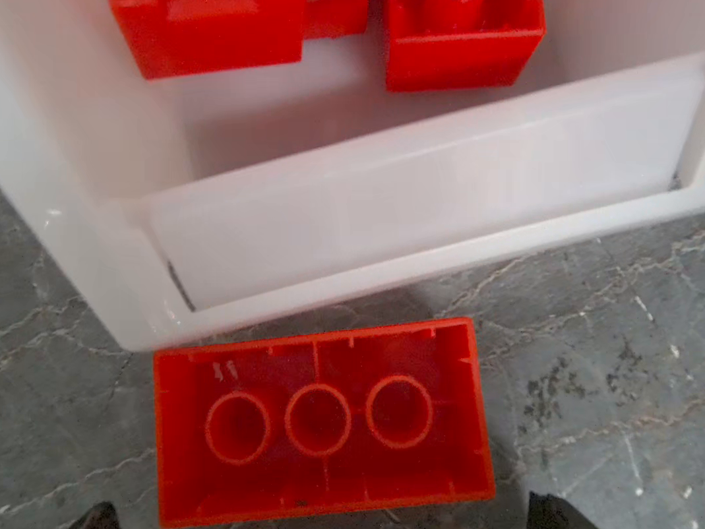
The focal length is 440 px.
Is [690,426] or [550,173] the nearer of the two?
[550,173]

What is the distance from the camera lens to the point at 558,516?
0.09 m

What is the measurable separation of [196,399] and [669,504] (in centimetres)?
10.9

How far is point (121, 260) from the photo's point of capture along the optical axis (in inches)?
2.60

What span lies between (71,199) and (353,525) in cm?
8.8

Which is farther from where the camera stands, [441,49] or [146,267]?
[441,49]

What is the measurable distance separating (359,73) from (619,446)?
0.11m

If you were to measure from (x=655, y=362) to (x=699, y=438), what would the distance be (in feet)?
0.06

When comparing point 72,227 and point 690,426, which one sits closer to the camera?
point 72,227

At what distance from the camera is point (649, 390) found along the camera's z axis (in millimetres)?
108

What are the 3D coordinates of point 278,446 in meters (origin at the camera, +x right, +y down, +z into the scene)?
(-0.016, 0.037, 0.093)

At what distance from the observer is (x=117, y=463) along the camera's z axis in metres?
0.10

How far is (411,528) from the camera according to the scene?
10.2 centimetres

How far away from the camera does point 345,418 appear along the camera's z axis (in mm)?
87

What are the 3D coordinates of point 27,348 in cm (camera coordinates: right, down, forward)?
(-8.5, 2.1, 11.0)

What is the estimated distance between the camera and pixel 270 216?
0.07 metres

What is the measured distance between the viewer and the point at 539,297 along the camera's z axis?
0.367ft

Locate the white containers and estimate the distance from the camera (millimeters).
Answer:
(451, 195), 74 millimeters
